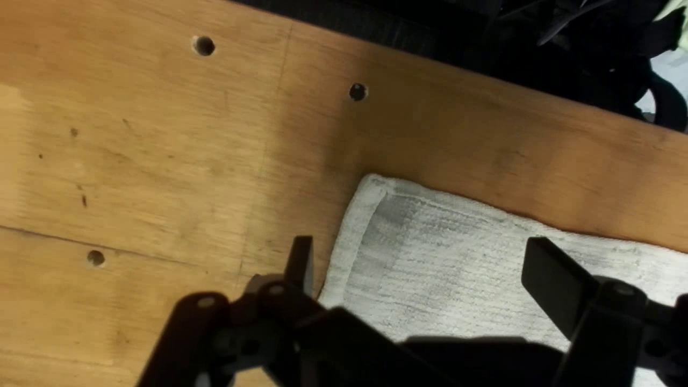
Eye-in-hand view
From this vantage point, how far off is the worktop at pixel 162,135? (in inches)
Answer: 8 inches.
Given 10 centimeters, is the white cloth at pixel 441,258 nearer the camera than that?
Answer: No.
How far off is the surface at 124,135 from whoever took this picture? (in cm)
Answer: 21 centimeters.
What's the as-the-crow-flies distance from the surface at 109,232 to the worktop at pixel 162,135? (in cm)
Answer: 6 centimeters.
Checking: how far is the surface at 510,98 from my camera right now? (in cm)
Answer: 21 centimeters.
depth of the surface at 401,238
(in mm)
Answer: 226 millimeters.
